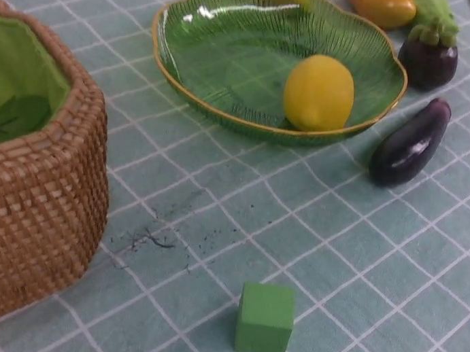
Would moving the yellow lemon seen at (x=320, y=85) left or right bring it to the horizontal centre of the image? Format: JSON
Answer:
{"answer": "left"}
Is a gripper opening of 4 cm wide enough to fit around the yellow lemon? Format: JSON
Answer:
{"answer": false}
